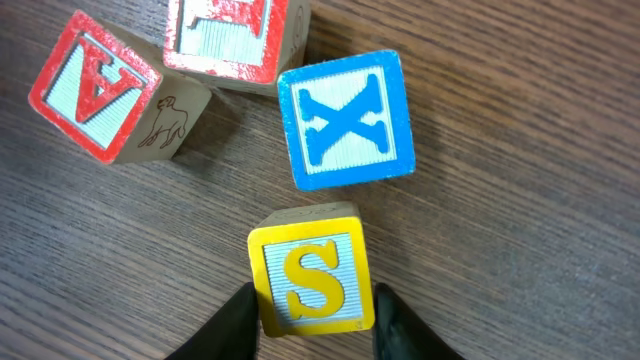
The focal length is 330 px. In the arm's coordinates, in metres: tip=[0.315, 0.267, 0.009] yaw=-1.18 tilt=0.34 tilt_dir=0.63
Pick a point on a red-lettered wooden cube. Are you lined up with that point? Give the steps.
Red-lettered wooden cube: pixel (236, 39)
Going straight down, the gripper lands at: (316, 298)
Offset right in the image: about -0.019 m
Offset up in the image: about 0.070 m
Image right, in the arm's axes = (cos(yaw), sin(yaw)) = (cos(-1.18), sin(-1.18)) = (0.381, -0.925)
Image up, in the arm's axes = (-sin(yaw), cos(yaw)) = (0.925, 0.381)
Move = offset right * image right + offset up * image up = -0.019 * (0.381, -0.925) + 0.070 * (0.925, 0.381) = (0.058, 0.044) m
New position = tip + move = (0.315, 0.267) + (0.058, 0.044) = (0.373, 0.311) m
Distance to move = sqrt(0.058^2 + 0.044^2) = 0.073 m
Lined up (within 0.02 m)? 0.073 >= 0.02, so no
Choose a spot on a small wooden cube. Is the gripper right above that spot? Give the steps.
Small wooden cube: pixel (343, 95)
Going straight down, the gripper lands at: (316, 298)
Offset right in the image: about 0.007 m
Offset up in the image: about 0.057 m
Image right, in the arm's axes = (cos(yaw), sin(yaw)) = (cos(-1.18), sin(-1.18)) = (0.381, -0.925)
Image up, in the arm's axes = (-sin(yaw), cos(yaw)) = (0.925, 0.381)
Move = offset right * image right + offset up * image up = 0.007 * (0.381, -0.925) + 0.057 * (0.925, 0.381) = (0.055, 0.015) m
New position = tip + move = (0.315, 0.267) + (0.055, 0.015) = (0.370, 0.282) m
Distance to move = sqrt(0.055^2 + 0.015^2) = 0.057 m
Lined up (within 0.02 m)? 0.057 >= 0.02, so no
